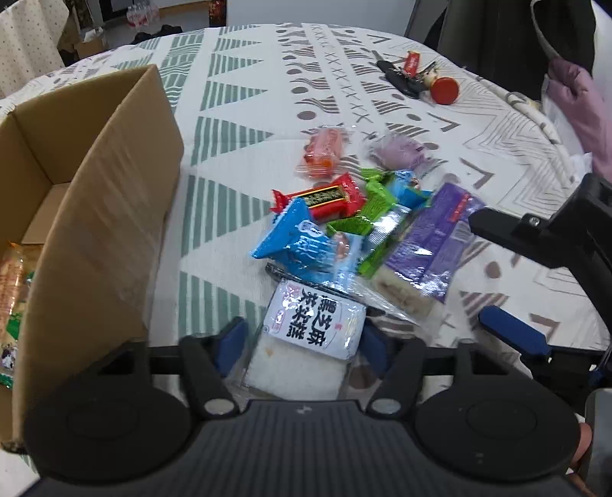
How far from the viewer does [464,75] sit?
0.298 m

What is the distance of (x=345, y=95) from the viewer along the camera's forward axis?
27.3 centimetres

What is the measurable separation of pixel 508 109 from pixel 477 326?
293 millimetres

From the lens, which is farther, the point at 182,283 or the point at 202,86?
the point at 202,86

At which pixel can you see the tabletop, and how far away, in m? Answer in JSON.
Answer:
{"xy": [237, 95], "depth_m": 0.259}

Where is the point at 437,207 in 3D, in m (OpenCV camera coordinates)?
(0.093, -0.034, 0.181)

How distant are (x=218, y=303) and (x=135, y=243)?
5.9 cm

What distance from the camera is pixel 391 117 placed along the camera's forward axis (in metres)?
0.262

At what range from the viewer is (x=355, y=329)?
0.432 feet

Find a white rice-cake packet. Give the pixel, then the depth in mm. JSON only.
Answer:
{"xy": [306, 344], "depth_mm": 129}

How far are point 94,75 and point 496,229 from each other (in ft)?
1.783

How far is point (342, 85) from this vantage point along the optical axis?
0.935ft

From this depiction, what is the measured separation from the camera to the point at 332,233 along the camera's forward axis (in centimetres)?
17.3

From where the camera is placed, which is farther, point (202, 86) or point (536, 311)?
point (202, 86)

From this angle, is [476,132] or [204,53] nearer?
[476,132]

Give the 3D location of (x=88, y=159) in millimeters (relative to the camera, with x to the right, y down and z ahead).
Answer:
(-80, -36, 80)

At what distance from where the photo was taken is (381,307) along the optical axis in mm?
154

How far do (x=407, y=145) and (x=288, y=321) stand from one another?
180mm

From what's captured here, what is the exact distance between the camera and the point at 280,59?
0.305m
